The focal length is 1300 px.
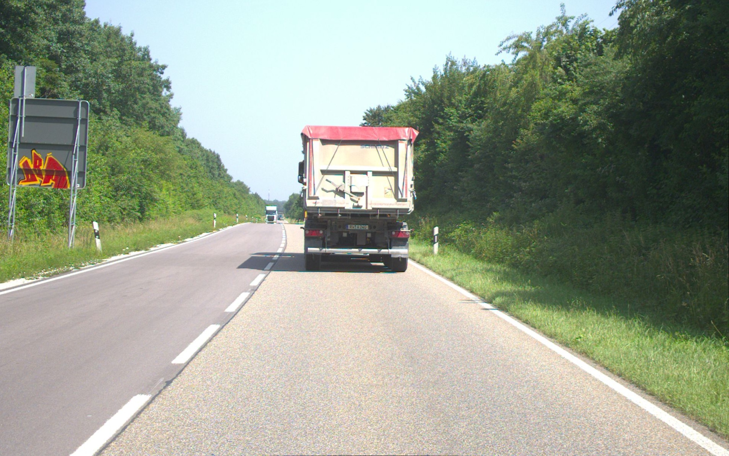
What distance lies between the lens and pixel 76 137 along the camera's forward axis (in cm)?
3741

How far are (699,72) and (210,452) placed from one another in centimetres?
2127

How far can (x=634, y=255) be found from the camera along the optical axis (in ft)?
78.1

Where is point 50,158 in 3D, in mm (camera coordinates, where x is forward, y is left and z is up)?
(37405, 8964, 1844)

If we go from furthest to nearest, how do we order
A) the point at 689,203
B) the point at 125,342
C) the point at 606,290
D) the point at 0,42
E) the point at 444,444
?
the point at 0,42 > the point at 689,203 > the point at 606,290 > the point at 125,342 > the point at 444,444

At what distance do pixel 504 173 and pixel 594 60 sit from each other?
51.4ft

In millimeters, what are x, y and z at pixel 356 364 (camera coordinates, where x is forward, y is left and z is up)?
(12635, 53, -1360)

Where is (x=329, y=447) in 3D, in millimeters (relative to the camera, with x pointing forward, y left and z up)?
(8354, 209, -1425)

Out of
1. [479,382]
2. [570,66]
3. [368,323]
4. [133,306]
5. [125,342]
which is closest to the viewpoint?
[479,382]

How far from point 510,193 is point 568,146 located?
1175cm

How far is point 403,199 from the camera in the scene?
2897 cm

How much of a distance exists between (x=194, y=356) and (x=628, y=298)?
386 inches

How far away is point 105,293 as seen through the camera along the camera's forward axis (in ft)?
69.9

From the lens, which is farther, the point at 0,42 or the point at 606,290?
the point at 0,42

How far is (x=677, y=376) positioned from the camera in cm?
1109

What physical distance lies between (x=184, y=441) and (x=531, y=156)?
1553 inches

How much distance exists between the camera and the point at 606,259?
25.3 m

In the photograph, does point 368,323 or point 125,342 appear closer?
point 125,342

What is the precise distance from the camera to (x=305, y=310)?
62.5 feet

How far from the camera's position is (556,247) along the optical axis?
30098mm

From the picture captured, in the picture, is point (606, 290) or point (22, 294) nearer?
point (22, 294)

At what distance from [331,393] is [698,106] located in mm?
18380

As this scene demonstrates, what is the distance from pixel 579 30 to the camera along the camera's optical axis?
48.8 metres
